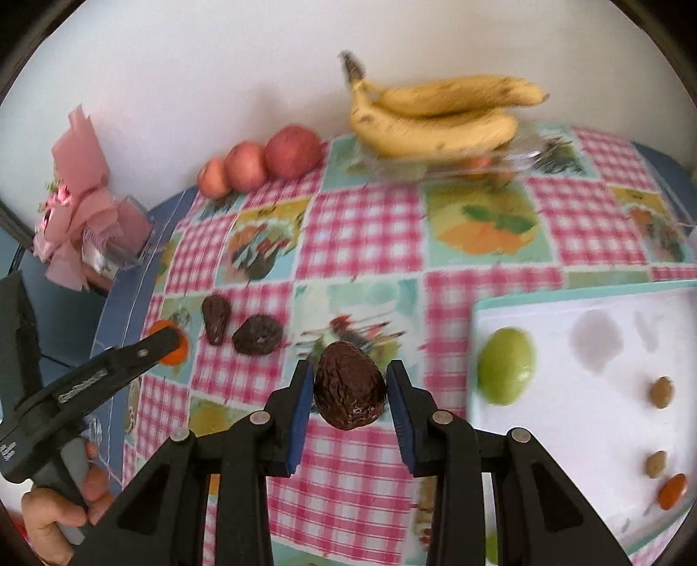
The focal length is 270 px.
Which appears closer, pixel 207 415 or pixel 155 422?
pixel 207 415

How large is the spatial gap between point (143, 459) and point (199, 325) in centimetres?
22.1

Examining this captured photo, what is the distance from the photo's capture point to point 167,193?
497mm

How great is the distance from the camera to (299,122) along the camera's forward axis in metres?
0.341

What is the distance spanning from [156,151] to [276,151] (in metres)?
0.339

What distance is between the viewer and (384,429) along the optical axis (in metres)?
0.179

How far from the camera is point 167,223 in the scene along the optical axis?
0.447 meters

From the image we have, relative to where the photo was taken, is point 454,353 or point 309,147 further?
point 309,147

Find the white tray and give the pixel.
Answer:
(601, 436)

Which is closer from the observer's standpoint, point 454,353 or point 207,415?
point 454,353

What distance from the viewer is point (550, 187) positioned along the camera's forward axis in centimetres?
20.5

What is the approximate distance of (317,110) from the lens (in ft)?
1.048

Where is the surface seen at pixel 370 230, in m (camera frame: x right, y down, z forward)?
(0.022, -0.065, 0.249)

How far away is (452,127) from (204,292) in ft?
1.090

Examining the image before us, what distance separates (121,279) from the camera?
1.480 feet

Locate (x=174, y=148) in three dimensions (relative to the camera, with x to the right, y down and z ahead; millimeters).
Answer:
(-341, -298, 383)

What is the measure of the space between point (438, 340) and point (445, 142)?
0.169 m

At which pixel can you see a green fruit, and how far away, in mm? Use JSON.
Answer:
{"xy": [505, 366], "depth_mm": 135}

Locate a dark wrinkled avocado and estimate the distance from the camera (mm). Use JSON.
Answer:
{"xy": [350, 385], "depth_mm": 112}

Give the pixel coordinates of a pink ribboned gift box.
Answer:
(92, 235)

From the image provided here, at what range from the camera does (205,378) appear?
0.253m
